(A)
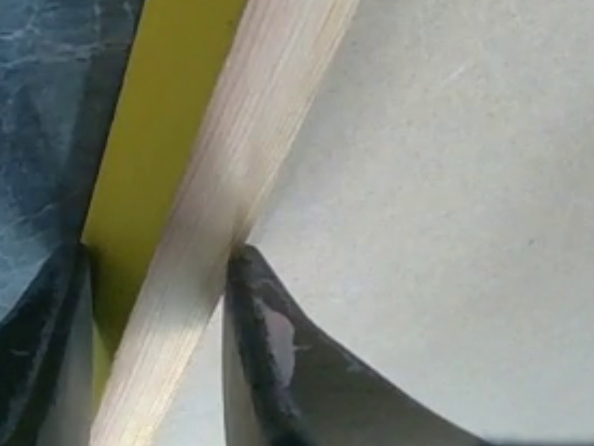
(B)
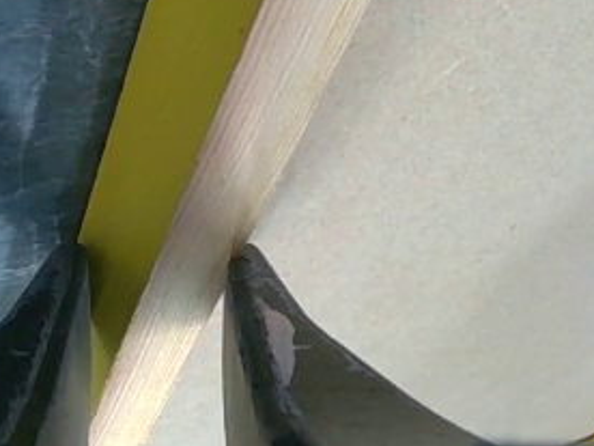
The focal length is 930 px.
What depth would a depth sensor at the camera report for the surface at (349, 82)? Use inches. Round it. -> 6 inches
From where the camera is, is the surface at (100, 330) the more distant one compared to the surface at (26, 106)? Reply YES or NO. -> YES
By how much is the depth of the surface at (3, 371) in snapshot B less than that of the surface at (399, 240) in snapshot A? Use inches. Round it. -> 4 inches
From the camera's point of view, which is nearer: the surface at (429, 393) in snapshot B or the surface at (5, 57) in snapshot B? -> the surface at (5, 57) in snapshot B
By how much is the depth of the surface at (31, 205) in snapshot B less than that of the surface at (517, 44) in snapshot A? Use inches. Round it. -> 1 inch
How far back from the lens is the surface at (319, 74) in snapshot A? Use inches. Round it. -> 5 inches
